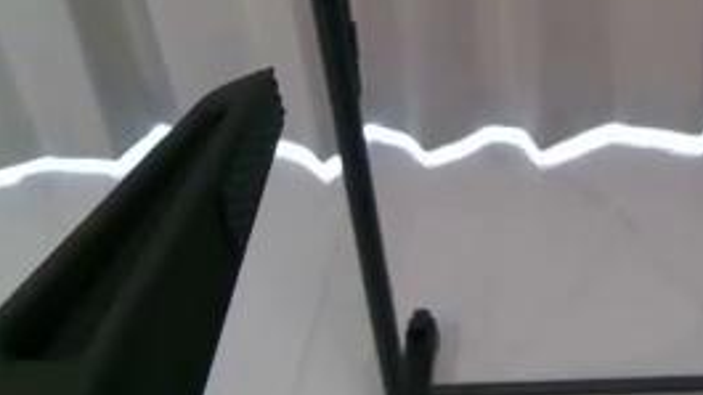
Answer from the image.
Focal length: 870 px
In camera coordinates, pixel (224, 17) has a depth of 1.40 metres.
The depth of pixel (194, 49) is 1.44 metres.
The actual distance between pixel (460, 88) and pixel (11, 149) is close to 0.73 metres.
Pixel (630, 99) appears at a camera distance of 1.38 metres.
Looking through the camera, pixel (216, 17) is about 1.40 metres away.
The depth of pixel (561, 115) is 1.39 metres.
